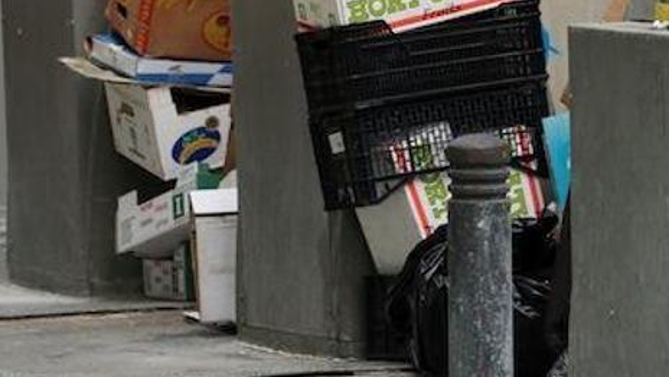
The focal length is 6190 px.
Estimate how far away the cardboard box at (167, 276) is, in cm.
2215.6
